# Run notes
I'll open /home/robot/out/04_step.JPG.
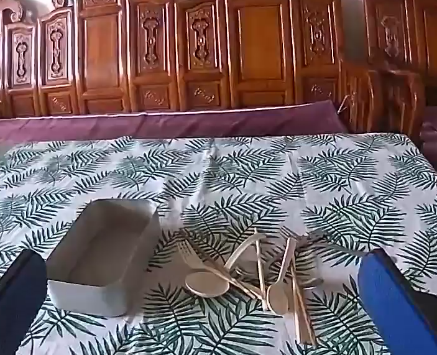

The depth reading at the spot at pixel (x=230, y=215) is 649 millimeters.
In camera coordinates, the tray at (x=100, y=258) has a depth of 558 millimeters.
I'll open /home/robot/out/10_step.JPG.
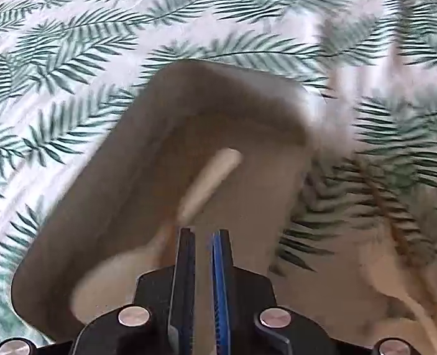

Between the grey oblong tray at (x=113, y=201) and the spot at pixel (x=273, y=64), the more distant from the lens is the spot at pixel (x=273, y=64).
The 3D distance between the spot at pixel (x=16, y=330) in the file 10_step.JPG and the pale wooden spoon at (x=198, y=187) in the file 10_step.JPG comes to 160 millimeters.
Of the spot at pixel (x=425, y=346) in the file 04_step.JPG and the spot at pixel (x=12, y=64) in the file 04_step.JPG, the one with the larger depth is the spot at pixel (x=12, y=64) in the file 04_step.JPG.
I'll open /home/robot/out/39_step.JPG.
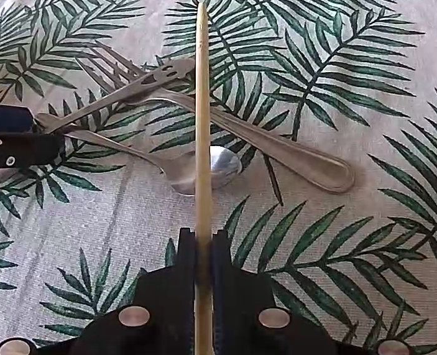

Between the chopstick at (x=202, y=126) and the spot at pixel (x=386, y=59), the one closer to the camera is the chopstick at (x=202, y=126).
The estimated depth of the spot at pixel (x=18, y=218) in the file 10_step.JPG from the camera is 266 millimeters.
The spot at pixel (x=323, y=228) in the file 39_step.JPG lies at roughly 167 millimeters from the camera.
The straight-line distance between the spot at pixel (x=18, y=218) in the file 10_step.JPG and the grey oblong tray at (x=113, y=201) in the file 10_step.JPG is 84 millimeters.
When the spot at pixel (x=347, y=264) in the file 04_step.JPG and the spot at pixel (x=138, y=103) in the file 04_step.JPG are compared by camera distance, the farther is the spot at pixel (x=138, y=103) in the file 04_step.JPG.
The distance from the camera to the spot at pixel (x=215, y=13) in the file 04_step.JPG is 1485 millimeters.
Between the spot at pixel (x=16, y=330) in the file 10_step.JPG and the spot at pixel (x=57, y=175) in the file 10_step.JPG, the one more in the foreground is the spot at pixel (x=16, y=330) in the file 10_step.JPG.
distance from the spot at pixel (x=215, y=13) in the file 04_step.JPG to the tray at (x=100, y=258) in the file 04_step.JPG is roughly 1237 millimeters
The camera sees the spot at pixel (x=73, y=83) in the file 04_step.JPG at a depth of 1648 millimeters.
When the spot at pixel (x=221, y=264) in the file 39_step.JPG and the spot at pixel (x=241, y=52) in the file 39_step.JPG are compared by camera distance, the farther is the spot at pixel (x=241, y=52) in the file 39_step.JPG.
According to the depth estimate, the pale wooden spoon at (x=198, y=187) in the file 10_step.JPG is 261 millimeters from the camera.
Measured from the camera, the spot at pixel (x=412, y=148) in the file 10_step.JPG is 269 millimeters away.
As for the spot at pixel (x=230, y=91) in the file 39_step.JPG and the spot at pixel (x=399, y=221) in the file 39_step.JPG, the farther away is the spot at pixel (x=230, y=91) in the file 39_step.JPG.
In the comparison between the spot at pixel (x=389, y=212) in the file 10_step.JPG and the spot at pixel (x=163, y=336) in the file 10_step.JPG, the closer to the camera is the spot at pixel (x=163, y=336) in the file 10_step.JPG.
